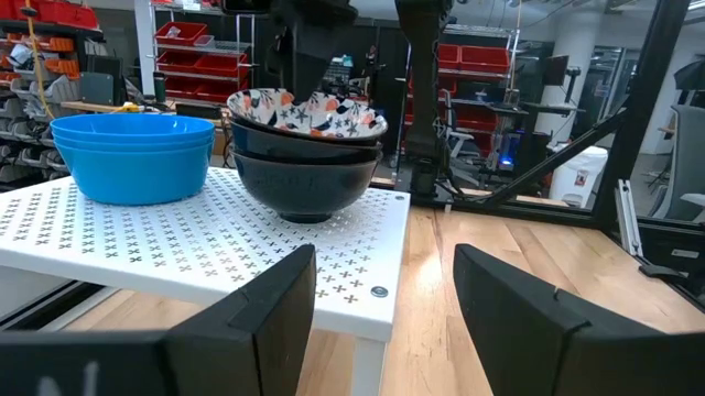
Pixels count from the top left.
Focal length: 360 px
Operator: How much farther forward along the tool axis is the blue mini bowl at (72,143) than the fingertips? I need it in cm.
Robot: 15.5 cm
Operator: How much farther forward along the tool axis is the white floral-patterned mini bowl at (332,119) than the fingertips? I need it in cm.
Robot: 21.6 cm
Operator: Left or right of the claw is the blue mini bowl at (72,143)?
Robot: left
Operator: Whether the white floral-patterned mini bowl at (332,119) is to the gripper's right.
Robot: no
